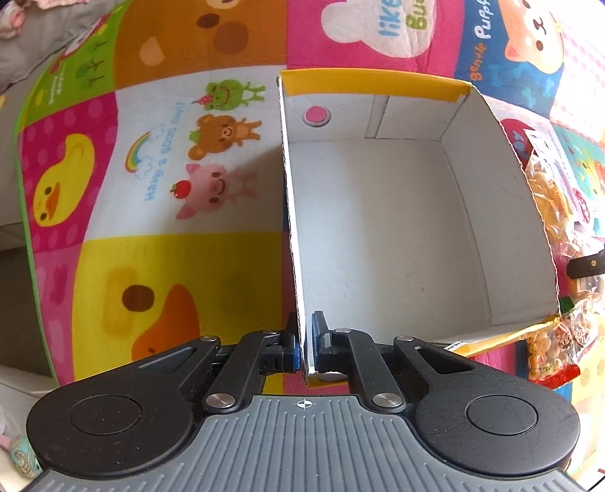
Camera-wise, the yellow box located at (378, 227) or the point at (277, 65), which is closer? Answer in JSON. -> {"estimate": "yellow box located at (378, 227)"}
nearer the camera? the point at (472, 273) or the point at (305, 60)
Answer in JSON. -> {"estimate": "point at (472, 273)"}
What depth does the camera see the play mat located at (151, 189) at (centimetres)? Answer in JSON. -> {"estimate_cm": 22.8}
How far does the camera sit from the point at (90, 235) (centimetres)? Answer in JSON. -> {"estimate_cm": 21.9}
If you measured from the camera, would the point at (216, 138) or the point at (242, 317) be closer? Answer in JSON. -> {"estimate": "point at (242, 317)"}
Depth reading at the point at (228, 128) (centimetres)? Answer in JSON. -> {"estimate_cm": 24.7}
